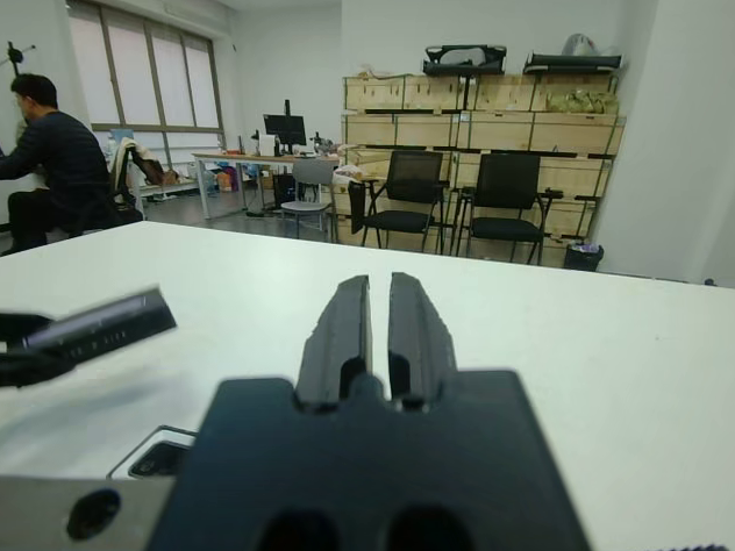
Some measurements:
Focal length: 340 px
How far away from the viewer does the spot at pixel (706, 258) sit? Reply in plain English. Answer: About 218 cm from the camera.
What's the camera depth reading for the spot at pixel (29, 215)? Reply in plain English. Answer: That's 185 cm.
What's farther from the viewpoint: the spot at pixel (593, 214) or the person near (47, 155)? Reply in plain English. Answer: Looks like the spot at pixel (593, 214).
